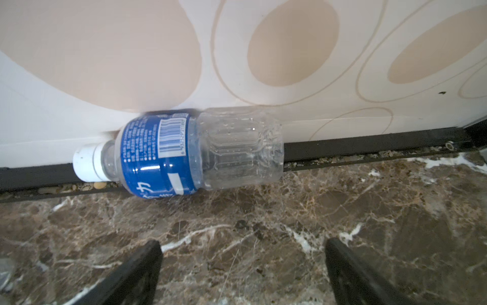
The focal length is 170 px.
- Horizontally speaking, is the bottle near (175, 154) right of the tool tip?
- No
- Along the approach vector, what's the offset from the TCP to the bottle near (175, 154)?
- Roughly 1.8 inches
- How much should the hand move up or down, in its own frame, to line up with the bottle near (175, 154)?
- 1.2 inches up
